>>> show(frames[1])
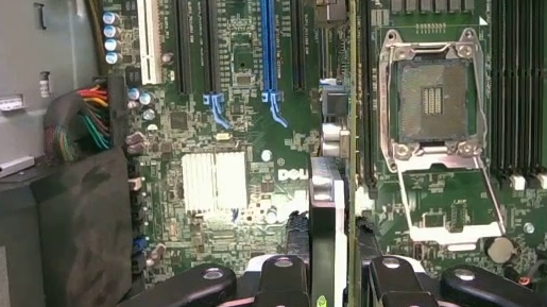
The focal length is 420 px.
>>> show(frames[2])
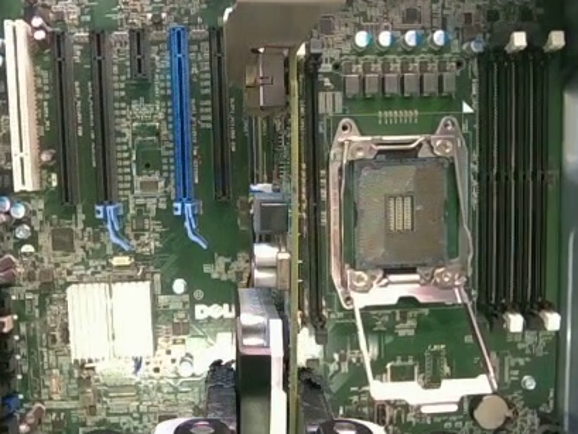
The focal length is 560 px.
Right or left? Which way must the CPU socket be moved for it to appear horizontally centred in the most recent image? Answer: left
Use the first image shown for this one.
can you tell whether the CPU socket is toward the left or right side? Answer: right
